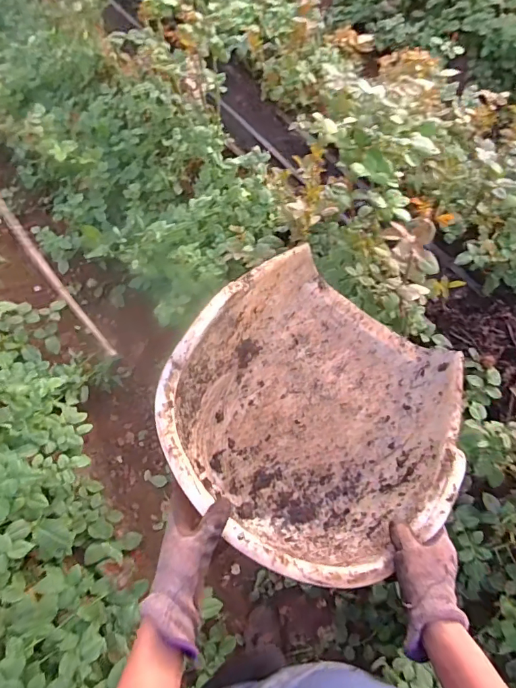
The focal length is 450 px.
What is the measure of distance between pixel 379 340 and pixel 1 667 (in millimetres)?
931

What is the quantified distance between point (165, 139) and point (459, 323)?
116.6 centimetres

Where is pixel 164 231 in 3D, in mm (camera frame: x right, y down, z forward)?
(-278, -333, 1326)

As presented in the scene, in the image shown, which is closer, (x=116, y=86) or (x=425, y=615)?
(x=425, y=615)

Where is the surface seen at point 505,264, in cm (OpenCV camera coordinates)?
(62.8, -20.2, 113.7)

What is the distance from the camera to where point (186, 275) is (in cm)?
127.6

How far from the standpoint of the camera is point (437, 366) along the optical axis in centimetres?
71.5

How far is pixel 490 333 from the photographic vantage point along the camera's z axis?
1103 mm

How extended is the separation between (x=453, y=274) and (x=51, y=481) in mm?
1216

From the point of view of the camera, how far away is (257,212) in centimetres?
134.4

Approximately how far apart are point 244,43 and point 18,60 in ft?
3.094

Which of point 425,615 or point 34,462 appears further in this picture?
point 34,462

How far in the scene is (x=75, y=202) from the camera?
5.148 ft

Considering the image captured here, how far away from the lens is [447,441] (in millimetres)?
622

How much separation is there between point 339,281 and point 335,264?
4.5 cm

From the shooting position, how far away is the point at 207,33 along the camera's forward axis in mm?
1273

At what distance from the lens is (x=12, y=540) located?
954 mm

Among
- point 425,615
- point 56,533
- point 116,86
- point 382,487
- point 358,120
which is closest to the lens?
point 425,615

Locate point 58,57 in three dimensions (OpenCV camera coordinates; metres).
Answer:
(-0.790, -1.133, 1.768)

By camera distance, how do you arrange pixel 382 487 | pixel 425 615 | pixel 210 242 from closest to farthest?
1. pixel 425 615
2. pixel 382 487
3. pixel 210 242

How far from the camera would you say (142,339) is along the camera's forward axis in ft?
5.155

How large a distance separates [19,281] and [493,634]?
182.2 centimetres
